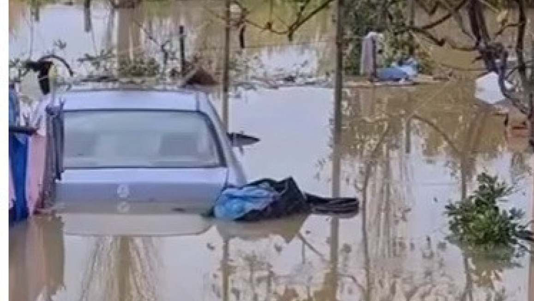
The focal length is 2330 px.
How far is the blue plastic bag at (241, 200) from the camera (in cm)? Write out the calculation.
Edge pixels: (214, 204), (277, 197)
True size ~ 37.1 cm
Apparent size = sqrt((277 - 214)**2 + (204 - 197)**2) = 63 px
Depth = focal length * true size / apparent size = 2330 * 37.1 / 63 = 1372.1 cm
